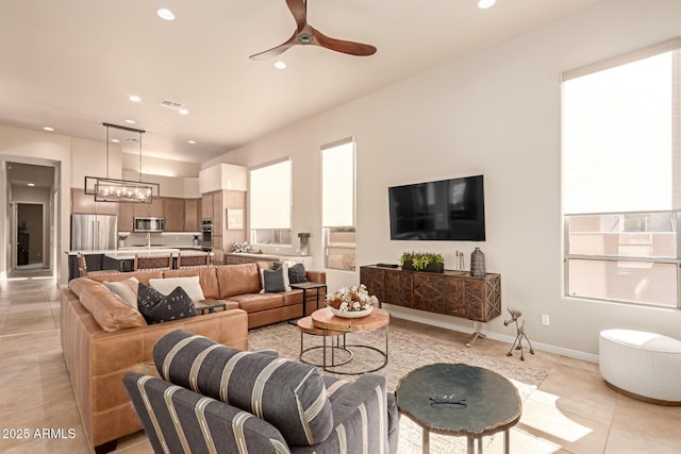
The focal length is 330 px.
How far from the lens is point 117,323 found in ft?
6.89

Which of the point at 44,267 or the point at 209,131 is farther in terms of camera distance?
the point at 44,267

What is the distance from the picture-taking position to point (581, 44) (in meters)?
3.42

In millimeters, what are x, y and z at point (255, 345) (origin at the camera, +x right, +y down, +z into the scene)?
(-978, 1365, 3816)

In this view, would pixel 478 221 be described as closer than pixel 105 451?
No

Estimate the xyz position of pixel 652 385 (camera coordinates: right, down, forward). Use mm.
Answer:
(2348, 1192, 2482)

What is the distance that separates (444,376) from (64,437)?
2441 millimetres

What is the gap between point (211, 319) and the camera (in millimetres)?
2465

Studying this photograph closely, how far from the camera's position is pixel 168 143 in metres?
8.23

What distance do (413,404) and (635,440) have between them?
1.70 m

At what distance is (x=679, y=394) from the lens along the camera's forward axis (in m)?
2.44

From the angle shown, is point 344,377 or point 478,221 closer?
point 344,377

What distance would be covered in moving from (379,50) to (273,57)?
1349mm

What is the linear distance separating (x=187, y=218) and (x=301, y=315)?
678 cm

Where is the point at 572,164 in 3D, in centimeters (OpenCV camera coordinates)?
(248, -67, 352)

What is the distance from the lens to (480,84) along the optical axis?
417 cm

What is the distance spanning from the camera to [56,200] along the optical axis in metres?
8.19

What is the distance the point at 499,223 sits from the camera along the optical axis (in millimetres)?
4016

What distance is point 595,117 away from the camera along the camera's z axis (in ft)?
11.1

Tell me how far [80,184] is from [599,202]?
9.91 metres

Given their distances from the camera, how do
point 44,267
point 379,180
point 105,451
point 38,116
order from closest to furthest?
point 105,451
point 379,180
point 38,116
point 44,267

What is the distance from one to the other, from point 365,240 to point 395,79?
255 cm

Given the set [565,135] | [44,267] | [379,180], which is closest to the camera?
[565,135]
